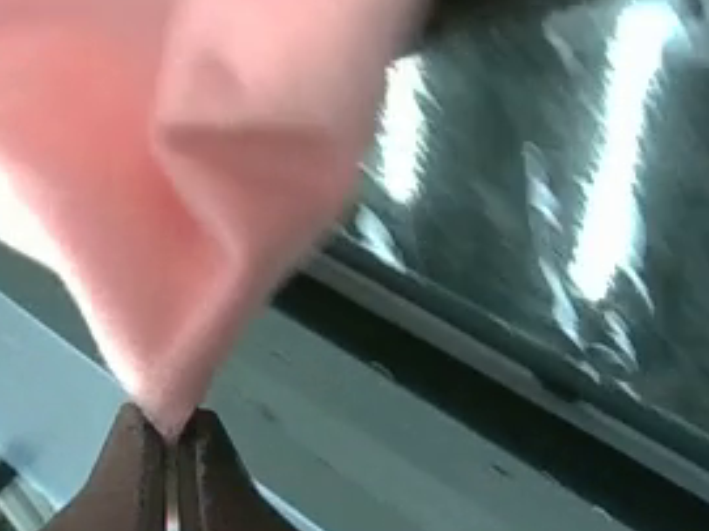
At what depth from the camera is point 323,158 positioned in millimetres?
144

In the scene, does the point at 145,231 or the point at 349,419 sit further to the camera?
the point at 349,419

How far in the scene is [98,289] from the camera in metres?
0.138

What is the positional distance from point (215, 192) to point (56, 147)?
3.0 centimetres

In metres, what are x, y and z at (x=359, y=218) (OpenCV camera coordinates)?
(0.000, -0.009, 0.207)

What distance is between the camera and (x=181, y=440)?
12.5 centimetres

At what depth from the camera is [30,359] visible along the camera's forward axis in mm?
473

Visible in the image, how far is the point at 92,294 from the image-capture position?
0.139 m

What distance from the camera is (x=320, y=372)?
0.266 metres

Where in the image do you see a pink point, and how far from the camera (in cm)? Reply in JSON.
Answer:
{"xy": [150, 43], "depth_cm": 16.3}

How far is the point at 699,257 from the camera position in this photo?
156 mm

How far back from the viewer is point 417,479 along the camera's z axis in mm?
271

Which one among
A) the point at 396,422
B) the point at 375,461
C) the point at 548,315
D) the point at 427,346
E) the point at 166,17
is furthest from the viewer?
the point at 375,461

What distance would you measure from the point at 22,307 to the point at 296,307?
204mm

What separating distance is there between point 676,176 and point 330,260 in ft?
0.307

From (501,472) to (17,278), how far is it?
0.745 ft

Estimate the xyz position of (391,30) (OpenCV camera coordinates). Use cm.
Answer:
(0.4, -3.1, 13.9)

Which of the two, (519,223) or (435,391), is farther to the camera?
(435,391)
